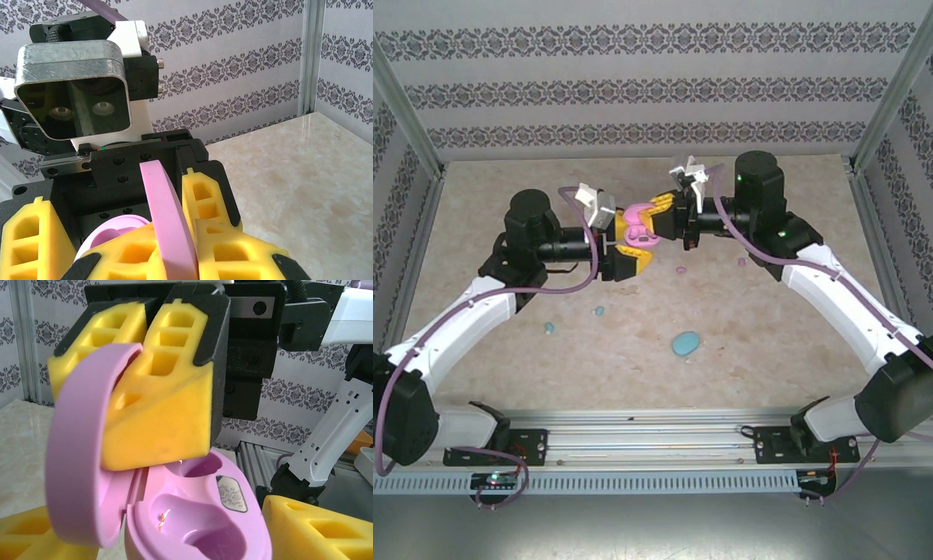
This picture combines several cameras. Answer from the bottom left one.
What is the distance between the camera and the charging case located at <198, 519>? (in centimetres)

Looks like 6.7 centimetres.

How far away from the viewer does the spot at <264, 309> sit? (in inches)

Its depth is about 4.3 inches.

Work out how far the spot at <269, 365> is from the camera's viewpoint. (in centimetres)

About 11.7 centimetres from the camera.

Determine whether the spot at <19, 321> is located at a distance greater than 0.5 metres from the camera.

Yes

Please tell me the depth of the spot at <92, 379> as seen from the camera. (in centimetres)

It's roughly 4.9 centimetres from the lens.

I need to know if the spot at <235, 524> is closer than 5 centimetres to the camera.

No

